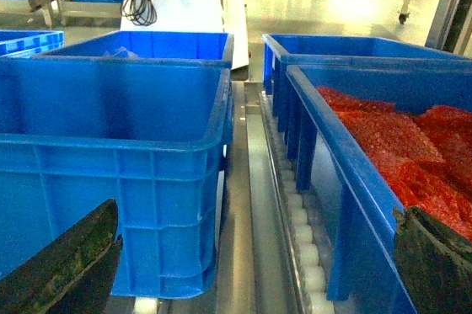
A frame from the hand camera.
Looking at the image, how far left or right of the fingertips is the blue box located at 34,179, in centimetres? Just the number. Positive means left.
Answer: 16.9
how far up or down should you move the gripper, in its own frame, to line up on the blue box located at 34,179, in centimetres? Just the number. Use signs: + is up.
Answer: -10.1
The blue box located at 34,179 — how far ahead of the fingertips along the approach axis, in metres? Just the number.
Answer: 0.139
